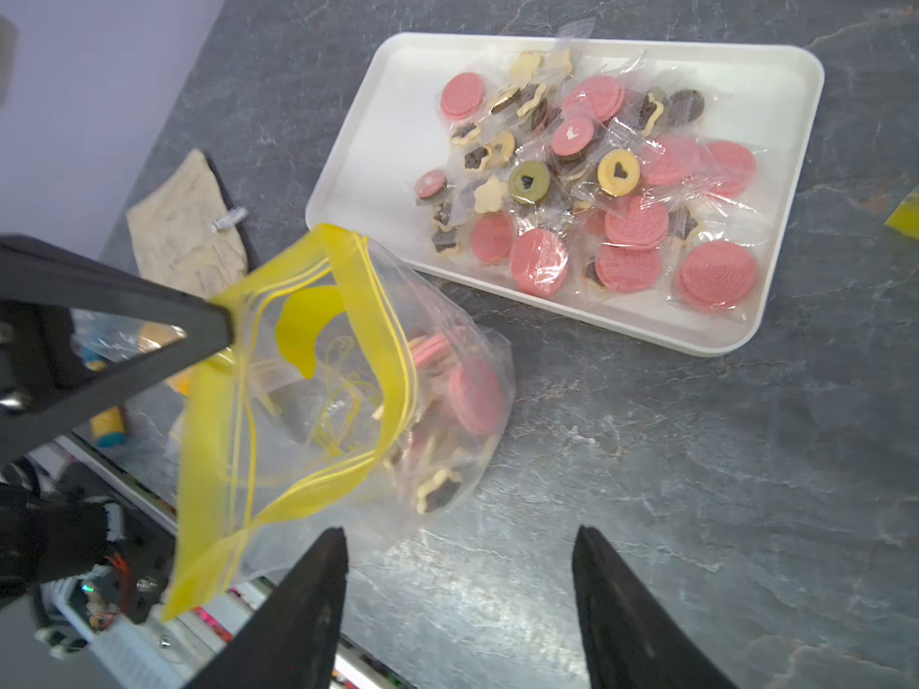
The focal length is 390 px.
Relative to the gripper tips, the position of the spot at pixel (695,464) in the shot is higher.
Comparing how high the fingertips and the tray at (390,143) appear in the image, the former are lower.
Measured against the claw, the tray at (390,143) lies left.
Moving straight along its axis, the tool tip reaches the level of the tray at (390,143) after 15 inches.
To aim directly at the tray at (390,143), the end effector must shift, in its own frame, up.
